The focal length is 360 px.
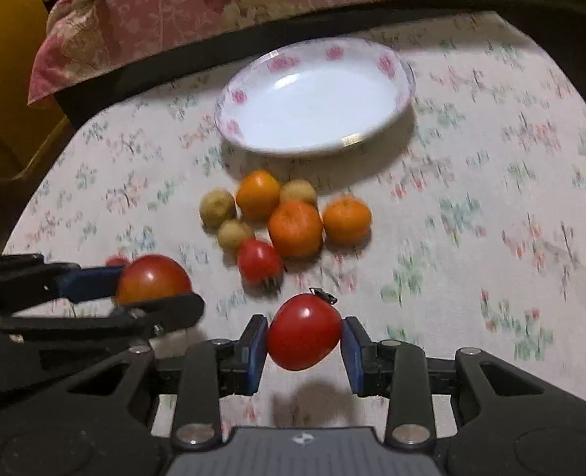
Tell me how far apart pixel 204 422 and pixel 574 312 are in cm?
22.3

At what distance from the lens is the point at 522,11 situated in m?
0.313

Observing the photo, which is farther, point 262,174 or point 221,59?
point 221,59

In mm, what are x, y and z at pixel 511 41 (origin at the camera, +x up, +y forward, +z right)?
(231, 327, 252)

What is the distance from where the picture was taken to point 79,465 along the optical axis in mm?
42

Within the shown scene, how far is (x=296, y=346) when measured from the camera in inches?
5.28

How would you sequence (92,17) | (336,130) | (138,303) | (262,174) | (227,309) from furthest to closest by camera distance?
(92,17) > (336,130) > (262,174) > (227,309) > (138,303)

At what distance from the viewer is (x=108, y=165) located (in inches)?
14.94

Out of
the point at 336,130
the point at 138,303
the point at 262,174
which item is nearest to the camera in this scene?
the point at 138,303

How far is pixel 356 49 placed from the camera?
34.5cm

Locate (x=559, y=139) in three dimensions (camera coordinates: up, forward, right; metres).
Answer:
(0.086, 0.248, 0.230)

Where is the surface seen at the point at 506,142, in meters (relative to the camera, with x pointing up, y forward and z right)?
(0.080, 0.262, 0.178)

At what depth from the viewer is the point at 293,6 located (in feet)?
1.176

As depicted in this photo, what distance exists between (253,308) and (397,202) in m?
0.126

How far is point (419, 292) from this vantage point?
8.46 inches

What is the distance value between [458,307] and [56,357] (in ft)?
0.672

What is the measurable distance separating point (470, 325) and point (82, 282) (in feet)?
0.717

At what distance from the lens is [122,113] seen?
0.439 meters

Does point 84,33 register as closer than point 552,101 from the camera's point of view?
No

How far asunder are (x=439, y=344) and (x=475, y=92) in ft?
0.825

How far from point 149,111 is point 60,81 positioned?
177 millimetres

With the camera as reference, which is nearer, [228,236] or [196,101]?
[228,236]

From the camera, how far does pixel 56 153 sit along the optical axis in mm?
814
